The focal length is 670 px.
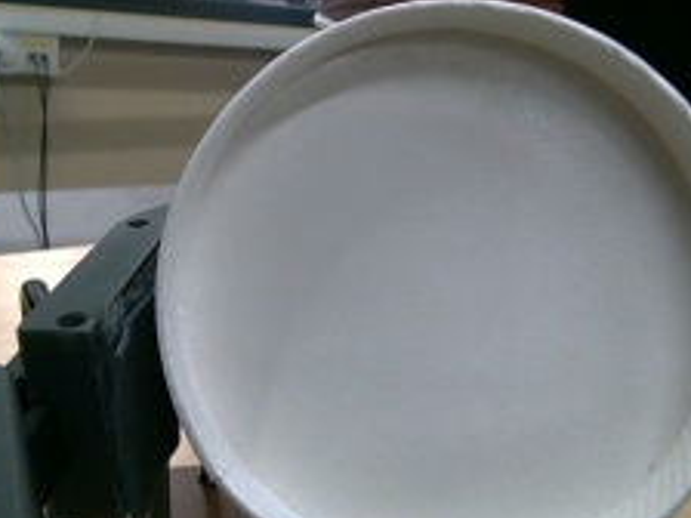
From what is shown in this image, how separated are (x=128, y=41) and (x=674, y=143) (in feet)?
5.130

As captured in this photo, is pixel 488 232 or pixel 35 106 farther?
pixel 35 106

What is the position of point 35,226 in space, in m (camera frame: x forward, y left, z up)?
(1.563, 0.715, 0.076)

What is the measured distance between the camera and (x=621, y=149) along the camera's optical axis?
0.081 metres

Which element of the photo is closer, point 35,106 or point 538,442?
point 538,442

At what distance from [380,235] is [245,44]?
162.5 cm

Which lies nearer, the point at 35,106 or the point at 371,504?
the point at 371,504

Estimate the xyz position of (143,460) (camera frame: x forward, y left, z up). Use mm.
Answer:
(82, 24, -24)

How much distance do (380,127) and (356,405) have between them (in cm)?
3.4

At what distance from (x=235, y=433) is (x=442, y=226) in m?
0.035

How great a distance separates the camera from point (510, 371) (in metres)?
0.080

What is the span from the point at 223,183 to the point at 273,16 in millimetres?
1289

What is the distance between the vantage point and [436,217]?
0.269 ft

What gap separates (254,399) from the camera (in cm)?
8.2

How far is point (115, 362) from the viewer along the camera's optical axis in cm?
7.6

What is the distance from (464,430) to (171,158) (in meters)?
1.639

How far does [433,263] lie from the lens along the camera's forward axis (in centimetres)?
8.2

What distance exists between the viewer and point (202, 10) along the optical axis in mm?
1184

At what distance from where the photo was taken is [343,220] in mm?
82

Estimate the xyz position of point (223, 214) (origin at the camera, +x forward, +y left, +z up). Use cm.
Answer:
(8.2, 1.5, 0.5)

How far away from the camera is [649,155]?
8.0cm
